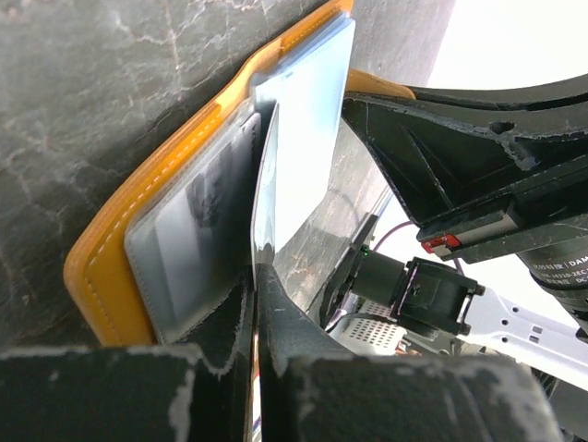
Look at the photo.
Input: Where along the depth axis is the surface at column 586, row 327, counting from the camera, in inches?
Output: Somewhere near 8.3 inches.
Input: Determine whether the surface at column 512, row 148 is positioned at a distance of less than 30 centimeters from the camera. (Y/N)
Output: Y
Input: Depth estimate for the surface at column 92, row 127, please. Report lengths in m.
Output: Approximately 0.076 meters.
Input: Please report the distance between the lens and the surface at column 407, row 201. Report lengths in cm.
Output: Close to 21.7 centimeters.
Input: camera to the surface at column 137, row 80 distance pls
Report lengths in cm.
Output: It's 8.2 centimeters away.
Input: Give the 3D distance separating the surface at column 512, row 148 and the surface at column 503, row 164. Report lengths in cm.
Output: Around 1.6 centimeters.
